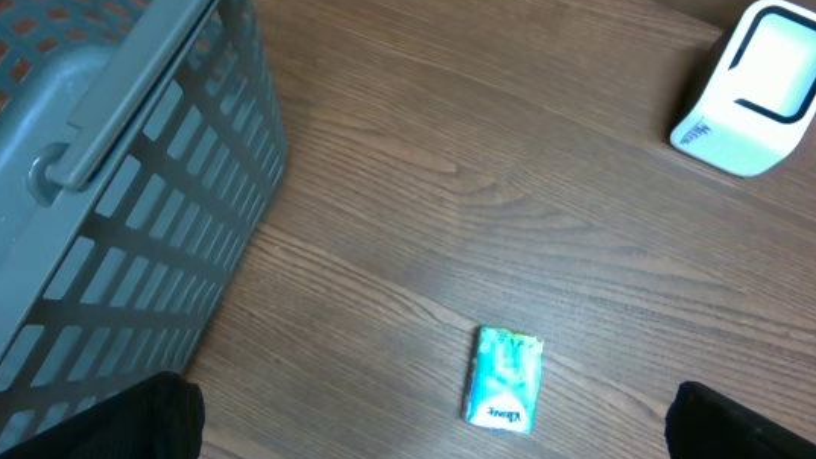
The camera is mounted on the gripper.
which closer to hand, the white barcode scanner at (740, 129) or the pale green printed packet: the pale green printed packet
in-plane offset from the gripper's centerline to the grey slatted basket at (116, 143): 10 cm to the left and 3 cm up
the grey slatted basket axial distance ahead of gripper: 9 cm
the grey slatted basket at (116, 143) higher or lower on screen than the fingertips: higher
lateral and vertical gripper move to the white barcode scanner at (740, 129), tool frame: 26 cm to the right and 3 cm down
